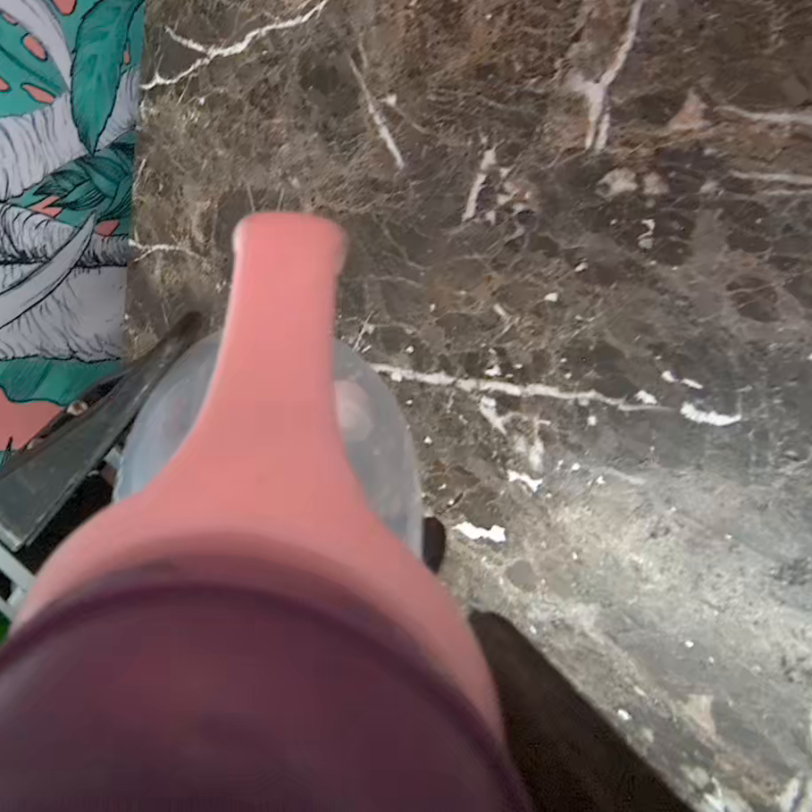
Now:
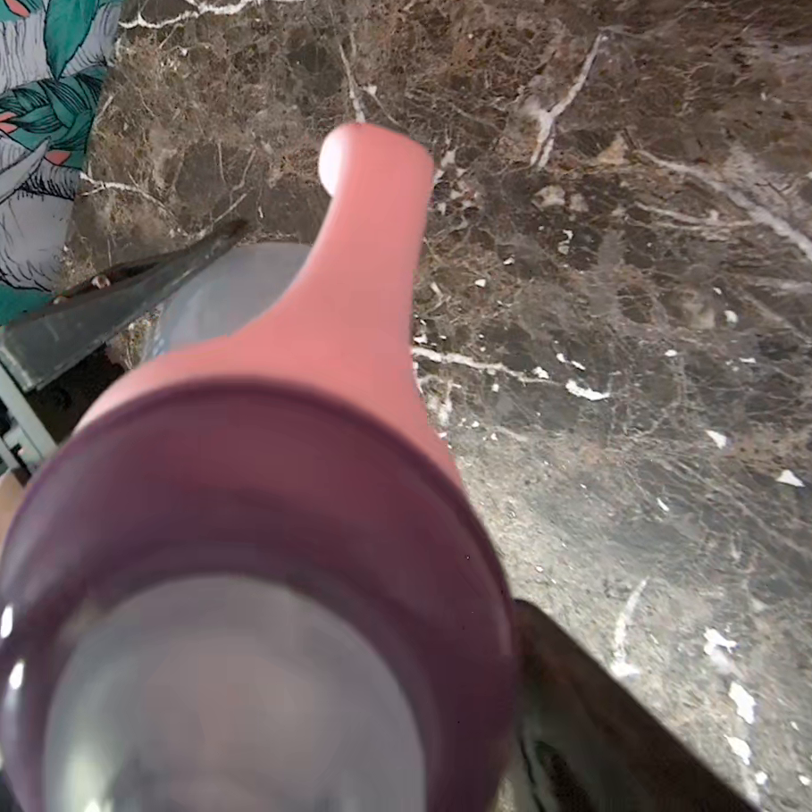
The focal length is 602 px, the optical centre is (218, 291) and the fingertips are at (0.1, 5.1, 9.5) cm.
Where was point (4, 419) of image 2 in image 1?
[3, 581]
